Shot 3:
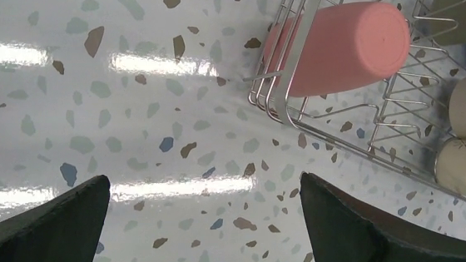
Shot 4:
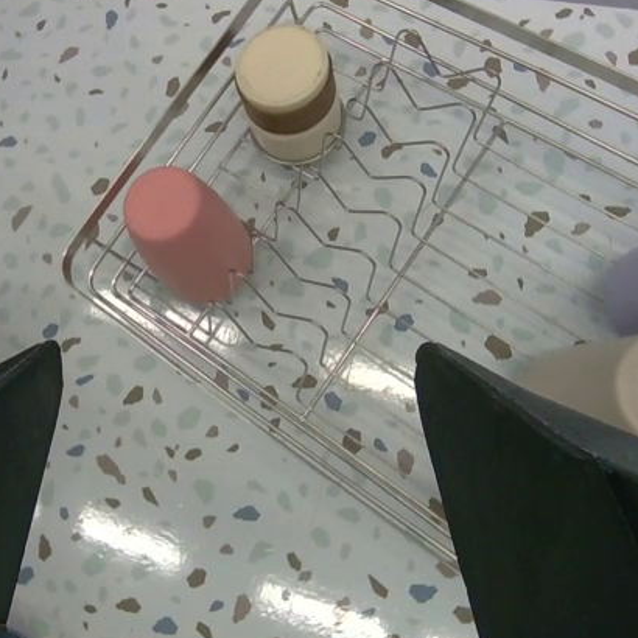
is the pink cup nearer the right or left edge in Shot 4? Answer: left
